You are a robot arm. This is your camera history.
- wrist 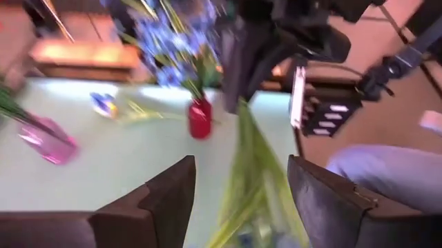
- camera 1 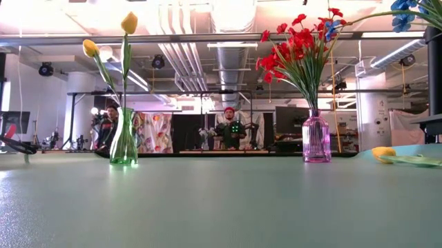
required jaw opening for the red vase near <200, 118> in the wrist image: 5.1 cm.
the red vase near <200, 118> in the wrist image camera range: 48.0 cm.
